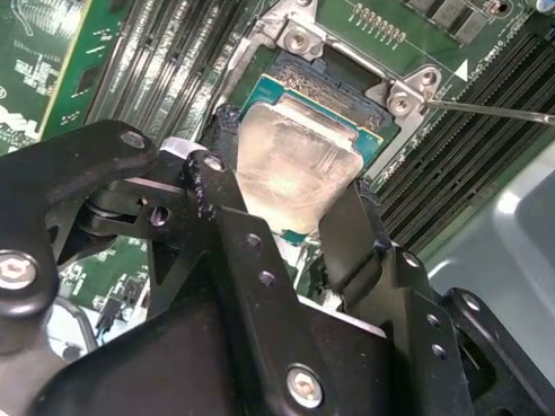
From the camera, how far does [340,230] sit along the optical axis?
0.480ft

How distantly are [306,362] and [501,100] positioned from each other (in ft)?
0.487

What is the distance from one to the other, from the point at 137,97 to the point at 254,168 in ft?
0.188

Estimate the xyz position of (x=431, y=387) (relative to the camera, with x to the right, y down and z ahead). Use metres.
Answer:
(0.026, 0.030, 0.077)

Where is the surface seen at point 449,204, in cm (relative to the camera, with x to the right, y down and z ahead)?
(7.6, -0.2, 20.2)

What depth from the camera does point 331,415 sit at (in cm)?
6.2

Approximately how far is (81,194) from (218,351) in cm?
4.0

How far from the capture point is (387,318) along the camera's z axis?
100 millimetres

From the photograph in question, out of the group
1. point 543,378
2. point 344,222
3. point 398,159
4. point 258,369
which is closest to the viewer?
point 258,369

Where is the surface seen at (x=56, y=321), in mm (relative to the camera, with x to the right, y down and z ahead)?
(-131, 68, 262)

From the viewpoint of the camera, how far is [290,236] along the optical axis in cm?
16.5

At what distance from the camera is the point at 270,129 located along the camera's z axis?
13.8 cm

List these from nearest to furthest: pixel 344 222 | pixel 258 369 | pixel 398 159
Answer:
pixel 258 369 → pixel 344 222 → pixel 398 159

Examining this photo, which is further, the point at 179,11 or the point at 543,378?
the point at 179,11

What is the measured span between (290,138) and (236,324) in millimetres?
81

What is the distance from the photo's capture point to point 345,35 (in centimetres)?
15.7

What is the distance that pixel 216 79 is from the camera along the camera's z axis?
164 mm

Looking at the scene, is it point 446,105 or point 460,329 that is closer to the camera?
point 460,329

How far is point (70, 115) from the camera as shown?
5.97 inches

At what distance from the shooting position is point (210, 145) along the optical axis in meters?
0.133

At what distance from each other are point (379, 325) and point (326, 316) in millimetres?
19
